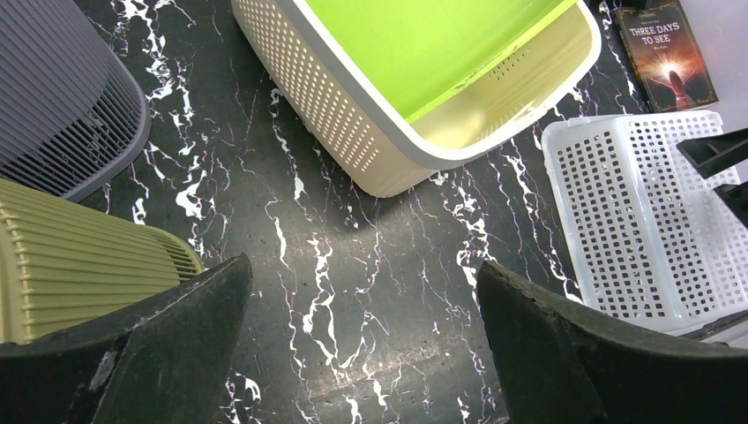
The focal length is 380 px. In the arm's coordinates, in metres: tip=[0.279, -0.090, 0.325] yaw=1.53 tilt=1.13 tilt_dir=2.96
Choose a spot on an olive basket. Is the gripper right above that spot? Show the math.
Olive basket: pixel (71, 265)
Going straight down, the gripper lands at: (289, 292)
Gap right in the picture ~ -0.120 m
Gap up in the picture ~ 0.000 m
Picture right, in the arm's axes = (cos(yaw), sin(yaw)) = (cos(1.53), sin(1.53)) = (0.041, 0.999)
Picture up, in the arm's axes = (-sin(yaw), cos(yaw)) = (-0.999, 0.041)
Move = gap right * picture right + gap up * picture up = -0.120 * (0.041, 0.999) + 0.000 * (-0.999, 0.041) = (-0.005, -0.120) m
New position = tip + move = (0.279, -0.090) + (-0.005, -0.120) = (0.274, -0.210) m
Distance to move = sqrt((-0.005)**2 + (-0.120)**2) = 0.120 m
Lined up (within 0.02 m)? 0.120 >= 0.02, so no
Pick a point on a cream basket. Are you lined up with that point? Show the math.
Cream basket: pixel (335, 115)
Going straight down, the gripper lands at: (289, 292)
Gap right in the picture ~ 0.028 m
Gap up in the picture ~ 0.175 m
Picture right, in the arm's axes = (cos(yaw), sin(yaw)) = (cos(1.53), sin(1.53)) = (0.041, 0.999)
Picture up, in the arm's axes = (-sin(yaw), cos(yaw)) = (-0.999, 0.041)
Move = gap right * picture right + gap up * picture up = 0.028 * (0.041, 0.999) + 0.175 * (-0.999, 0.041) = (-0.174, 0.035) m
New position = tip + move = (0.279, -0.090) + (-0.174, 0.035) = (0.105, -0.055) m
Distance to move = sqrt((-0.174)**2 + 0.035**2) = 0.177 m
Lined up (within 0.02 m)? 0.177 >= 0.02, so no
